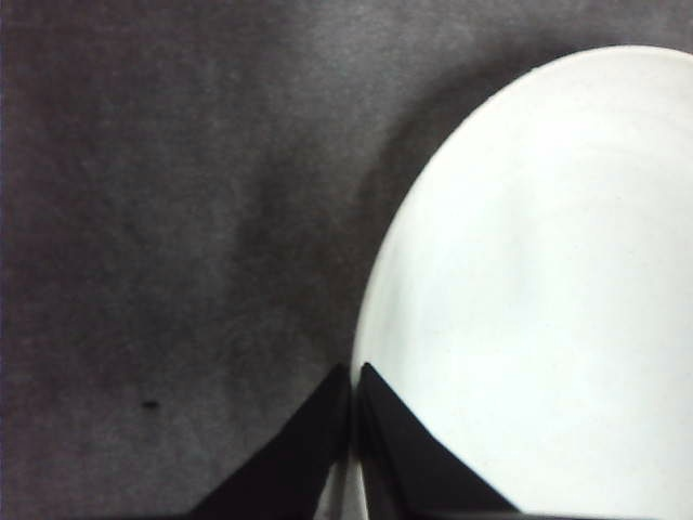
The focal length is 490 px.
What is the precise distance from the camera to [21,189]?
12.3 centimetres

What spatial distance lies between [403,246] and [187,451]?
84 millimetres

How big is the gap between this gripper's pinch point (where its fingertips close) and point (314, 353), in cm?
2.4

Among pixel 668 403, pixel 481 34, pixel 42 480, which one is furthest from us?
pixel 668 403

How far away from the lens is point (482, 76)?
0.537 feet

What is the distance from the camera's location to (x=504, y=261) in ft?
0.561

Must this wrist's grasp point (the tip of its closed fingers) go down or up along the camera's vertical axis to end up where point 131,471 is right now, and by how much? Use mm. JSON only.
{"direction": "down", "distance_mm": 25}

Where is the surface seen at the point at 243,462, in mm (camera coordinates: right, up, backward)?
(-31, -56, -136)

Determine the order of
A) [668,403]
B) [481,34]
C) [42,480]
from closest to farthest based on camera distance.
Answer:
[42,480], [481,34], [668,403]

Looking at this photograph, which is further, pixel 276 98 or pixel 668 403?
pixel 668 403

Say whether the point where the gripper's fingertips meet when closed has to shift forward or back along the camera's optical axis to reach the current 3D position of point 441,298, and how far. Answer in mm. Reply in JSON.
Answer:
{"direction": "forward", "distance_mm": 39}

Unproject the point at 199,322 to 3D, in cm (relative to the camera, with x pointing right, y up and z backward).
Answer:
(-4.2, -1.7, -13.4)

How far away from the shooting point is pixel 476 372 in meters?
0.164

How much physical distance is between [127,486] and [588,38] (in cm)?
20.5

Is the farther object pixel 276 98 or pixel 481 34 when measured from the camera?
pixel 481 34

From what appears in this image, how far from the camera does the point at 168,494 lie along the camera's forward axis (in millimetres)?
130

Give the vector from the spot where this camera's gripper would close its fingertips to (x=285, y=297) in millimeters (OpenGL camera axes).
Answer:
(-21, 19, -18)

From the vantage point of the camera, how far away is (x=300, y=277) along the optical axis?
143 millimetres

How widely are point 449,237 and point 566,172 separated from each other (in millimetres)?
53

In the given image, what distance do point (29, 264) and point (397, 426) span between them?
0.325ft

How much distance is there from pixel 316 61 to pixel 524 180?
0.081 m

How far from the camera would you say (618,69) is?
16.8 centimetres

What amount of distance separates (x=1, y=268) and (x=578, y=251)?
0.178 metres

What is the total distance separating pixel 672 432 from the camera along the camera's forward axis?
0.596ft

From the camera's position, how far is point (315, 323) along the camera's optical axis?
14.4 centimetres

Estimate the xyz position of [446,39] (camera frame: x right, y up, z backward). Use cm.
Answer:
(3.0, 7.2, -16.0)

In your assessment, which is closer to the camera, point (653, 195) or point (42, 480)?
point (42, 480)
